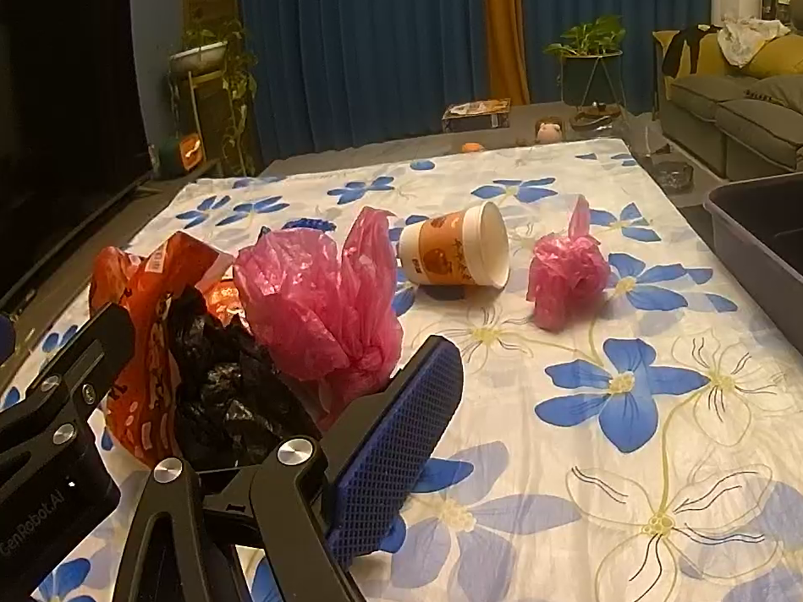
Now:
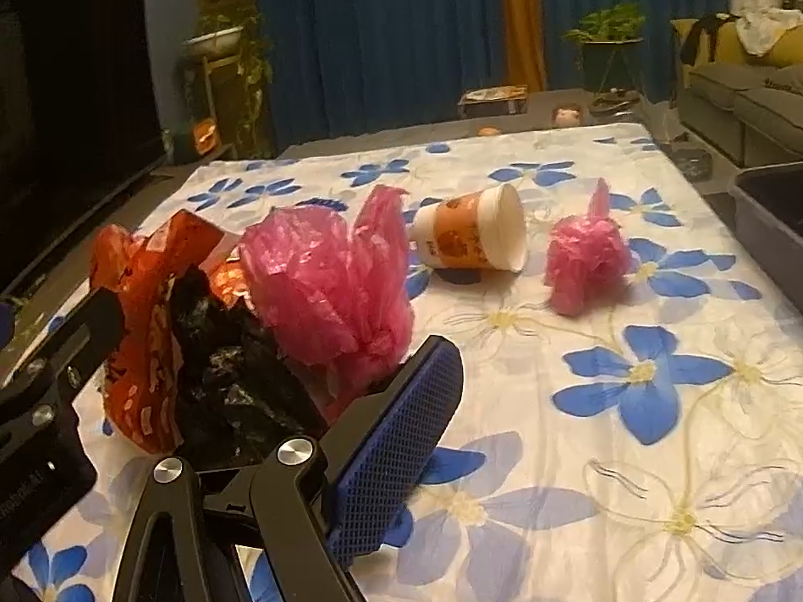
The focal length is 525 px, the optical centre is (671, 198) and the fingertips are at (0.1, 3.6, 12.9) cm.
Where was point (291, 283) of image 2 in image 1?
[285, 303]
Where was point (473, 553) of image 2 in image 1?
[463, 557]
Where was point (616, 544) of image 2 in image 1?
[598, 547]
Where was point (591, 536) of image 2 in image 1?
[574, 540]
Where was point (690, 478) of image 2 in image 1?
[667, 483]
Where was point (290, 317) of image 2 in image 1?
[284, 336]
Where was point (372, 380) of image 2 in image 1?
[364, 394]
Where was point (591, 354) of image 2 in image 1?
[572, 367]
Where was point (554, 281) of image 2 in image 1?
[536, 297]
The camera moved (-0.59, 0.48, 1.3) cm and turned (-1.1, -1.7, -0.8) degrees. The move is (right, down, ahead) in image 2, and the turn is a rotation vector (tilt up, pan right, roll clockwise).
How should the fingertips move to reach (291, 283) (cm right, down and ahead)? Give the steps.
Match in image 1: (285, 303)
Lens distortion: too large to triangulate
Depth ≈ 19.4 cm
Right of the camera ≈ -17.6 cm
Down from the camera ≈ 4.0 cm
From the fingertips = (right, down, depth) − fingertips = (-17.6, 4.0, 19.4) − (0.1, 3.6, 12.9) = (-17.7, 0.4, 6.5) cm
Between the fingers? no
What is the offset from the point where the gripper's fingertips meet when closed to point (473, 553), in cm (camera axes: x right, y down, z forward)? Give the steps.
Match in image 1: (463, 557)
Lens distortion: too large to triangulate
Depth ≈ 18.2 cm
Right of the camera ≈ -8.8 cm
Down from the camera ≈ 15.9 cm
From the fingertips = (right, down, depth) − fingertips = (-8.8, 15.9, 18.2) − (0.1, 3.6, 12.9) = (-8.9, 12.3, 5.3) cm
Between the fingers? no
